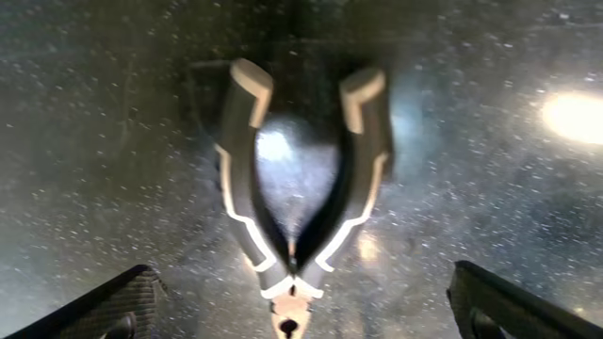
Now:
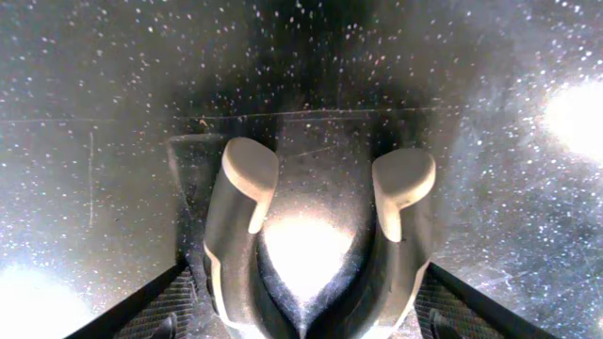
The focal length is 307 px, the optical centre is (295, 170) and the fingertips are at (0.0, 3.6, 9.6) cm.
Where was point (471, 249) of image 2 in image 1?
[421, 159]
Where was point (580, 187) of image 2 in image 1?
[495, 105]
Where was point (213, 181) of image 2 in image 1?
[221, 100]
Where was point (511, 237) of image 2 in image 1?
[450, 150]
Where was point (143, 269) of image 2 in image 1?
[162, 184]
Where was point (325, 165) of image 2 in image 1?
[306, 86]
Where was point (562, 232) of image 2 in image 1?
[488, 145]
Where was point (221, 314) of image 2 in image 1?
[229, 208]
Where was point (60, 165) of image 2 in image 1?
[104, 88]
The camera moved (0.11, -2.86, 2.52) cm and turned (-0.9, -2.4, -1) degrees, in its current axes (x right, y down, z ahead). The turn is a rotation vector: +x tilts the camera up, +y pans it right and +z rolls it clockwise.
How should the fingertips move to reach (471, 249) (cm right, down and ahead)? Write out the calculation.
Match in image 1: (421, 159)
Lens distortion: small
Corrected for the turn = (421, 159) rotated by (0.9, 2.4, 1) degrees = (437, 156)
Parallax in y = 156 - 249 = -93 px
Pixels from centre = 156 - 170 = -14 px
Depth = (focal length * move down - pixels from centre * move ahead) / parallax = (307 * (-2.86) - (-14) * 2.52) / (-93) = (-878.02 - (-35.28)) / (-93) = -842.74 / (-93) = 9.1 cm
Right of the camera = (x - centre x) * depth / focal length = (471 - 295) * 9.1 / 307 = 5.2 cm
Down from the camera = (y - centre y) * depth / focal length = (249 - 170) * 9.1 / 307 = 2.3 cm
From the fingertips = (right, down, depth) - fingertips = (5.2, 2.3, 9.1) - (0.0, 3.6, 9.6) = (5.2, -1.3, -0.5) cm
Between the fingers? no
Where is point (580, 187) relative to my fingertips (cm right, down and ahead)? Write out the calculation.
Match in image 1: (495, 105)
Lens distortion: small
Corrected for the turn = (495, 105) rotated by (0.9, 2.4, 1) degrees = (516, 102)
Parallax in y = 102 - 187 = -85 px
Pixels from centre = 102 - 170 = -68 px
Depth = (focal length * move down - pixels from centre * move ahead) / parallax = (307 * (-2.86) - (-68) * 2.52) / (-85) = (-878.02 - (-171.36)) / (-85) = -706.66 / (-85) = 8.3 cm
Right of the camera = (x - centre x) * depth / focal length = (580 - 295) * 8.3 / 307 = 7.7 cm
Down from the camera = (y - centre y) * depth / focal length = (187 - 170) * 8.3 / 307 = 0.5 cm
From the fingertips = (right, down, depth) - fingertips = (7.7, 0.5, 8.3) - (0.0, 3.6, 9.6) = (7.7, -3.1, -1.3) cm
Between the fingers? no
